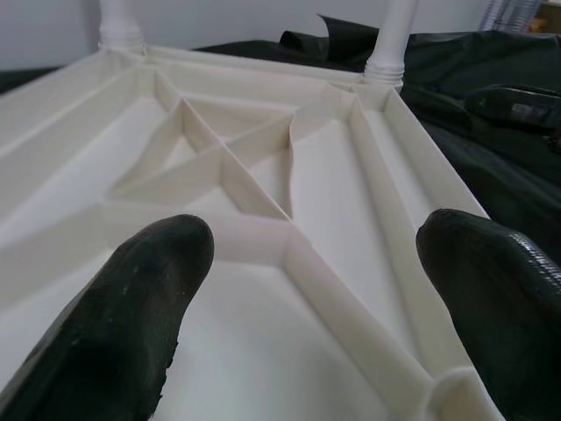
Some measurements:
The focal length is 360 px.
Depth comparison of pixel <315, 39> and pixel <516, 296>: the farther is pixel <315, 39>.
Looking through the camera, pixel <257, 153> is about 269 millimeters away.
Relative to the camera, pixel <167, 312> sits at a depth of 74 millimeters.
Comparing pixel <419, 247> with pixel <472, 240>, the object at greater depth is pixel <419, 247>.
